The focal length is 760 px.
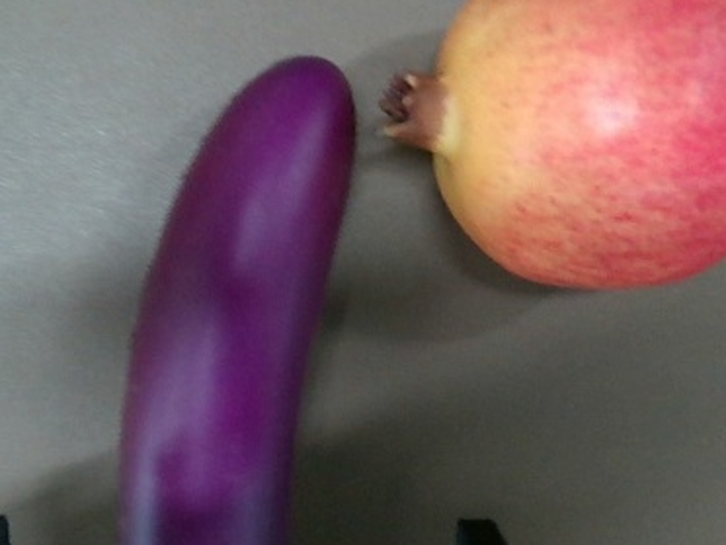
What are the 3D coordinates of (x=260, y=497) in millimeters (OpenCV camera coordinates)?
(-23, 49, 166)

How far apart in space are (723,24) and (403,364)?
11.0 centimetres

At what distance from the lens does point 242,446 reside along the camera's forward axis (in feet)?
0.528

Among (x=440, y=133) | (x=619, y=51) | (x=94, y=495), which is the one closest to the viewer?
(x=619, y=51)

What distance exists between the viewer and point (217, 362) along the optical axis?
158mm

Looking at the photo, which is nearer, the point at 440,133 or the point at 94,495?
the point at 440,133

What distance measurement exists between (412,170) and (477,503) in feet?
0.304

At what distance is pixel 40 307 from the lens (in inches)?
7.23

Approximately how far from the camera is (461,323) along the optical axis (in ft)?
0.694

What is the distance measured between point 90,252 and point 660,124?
0.133 metres

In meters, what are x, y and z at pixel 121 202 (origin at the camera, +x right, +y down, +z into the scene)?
(-0.062, -0.018, 0.188)

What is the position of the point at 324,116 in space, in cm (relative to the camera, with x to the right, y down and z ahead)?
(-0.9, -3.5, 17.0)

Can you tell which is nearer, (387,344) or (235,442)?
(235,442)

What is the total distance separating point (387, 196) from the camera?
0.671 feet

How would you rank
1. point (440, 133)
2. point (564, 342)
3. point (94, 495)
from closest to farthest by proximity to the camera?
point (440, 133) → point (94, 495) → point (564, 342)

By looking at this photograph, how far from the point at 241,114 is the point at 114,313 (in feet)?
0.201

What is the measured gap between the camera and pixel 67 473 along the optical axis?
0.613 ft

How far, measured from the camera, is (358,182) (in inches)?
7.96

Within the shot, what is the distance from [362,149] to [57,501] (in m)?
0.120

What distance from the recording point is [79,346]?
0.611 feet

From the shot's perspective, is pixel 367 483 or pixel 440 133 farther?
pixel 367 483

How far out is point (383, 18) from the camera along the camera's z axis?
20.3 cm
